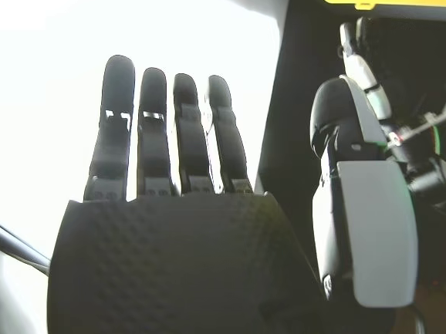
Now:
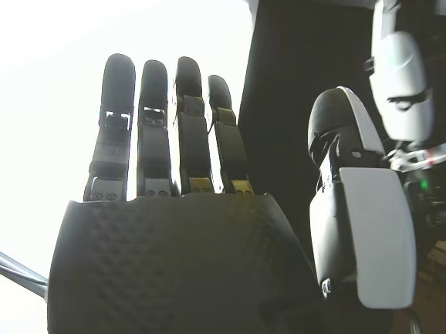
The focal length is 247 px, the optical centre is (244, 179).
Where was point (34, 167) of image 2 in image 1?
[78, 176]
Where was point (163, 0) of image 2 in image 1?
[197, 21]
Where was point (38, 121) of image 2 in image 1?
[83, 134]
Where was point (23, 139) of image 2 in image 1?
[70, 151]
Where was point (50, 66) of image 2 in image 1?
[96, 84]
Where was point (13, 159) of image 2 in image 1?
[61, 169]
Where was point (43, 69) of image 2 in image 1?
[90, 87]
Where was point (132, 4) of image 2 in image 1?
[169, 26]
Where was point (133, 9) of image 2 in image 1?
[170, 30]
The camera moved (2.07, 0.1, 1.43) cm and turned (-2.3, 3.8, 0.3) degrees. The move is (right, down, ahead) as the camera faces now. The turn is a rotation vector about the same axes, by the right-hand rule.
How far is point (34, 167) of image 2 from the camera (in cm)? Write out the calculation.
Match in image 1: (78, 176)
Lens distortion: too large to triangulate
Depth by eye ≈ 32.5 cm
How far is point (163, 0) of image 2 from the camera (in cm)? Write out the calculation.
Match in image 1: (197, 21)
Lens distortion: too large to triangulate
Depth by eye ≈ 39.4 cm
